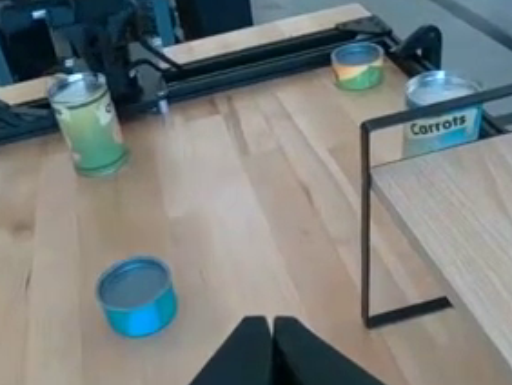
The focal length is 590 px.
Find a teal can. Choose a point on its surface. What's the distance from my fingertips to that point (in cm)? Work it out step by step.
Where the fingertips would meet: at (269, 351), depth ≈ 10.9 cm
Teal can: at (133, 289), depth ≈ 50.0 cm
Forward = object depth - fingertip depth = 50.0 - 10.9 = 39.1 cm
Right of the fingertips ≈ -7.7 cm
Down from the fingertips ≈ 1.4 cm
Straight-line distance = sqrt(forward^2 + right^2 + down^2) = sqrt(39.1^2 + (-7.7)^2 + 1.4^2) = 39.9 cm
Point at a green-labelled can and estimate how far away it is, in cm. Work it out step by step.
Pixel: (77, 95)
Opposite edges: (71, 74), (108, 173)
Size in pixels = sqrt((108 - 71)^2 + (173 - 74)^2) = 106 px
Actual size ≈ 11.7 cm
Depth = focal length * actual size / size in pixels = 590 * 11.7 / 106 = 65.1 cm
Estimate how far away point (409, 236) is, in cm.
32.5
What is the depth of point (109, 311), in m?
0.48
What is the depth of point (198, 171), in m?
0.66
